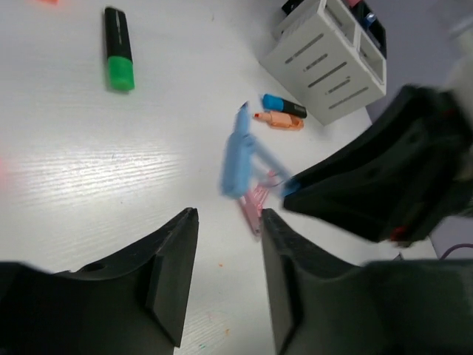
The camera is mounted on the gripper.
remaining gripper advance to the blue-capped marker?
Answer:
323 millimetres
sideways move needed to align with the blue-capped marker?
Answer:
right: 88 millimetres
how far ahead along the gripper direction is the orange pen
Answer:
294 millimetres
Does the orange pen lie on the left-hand or right-hand side of the gripper?
Answer:
right
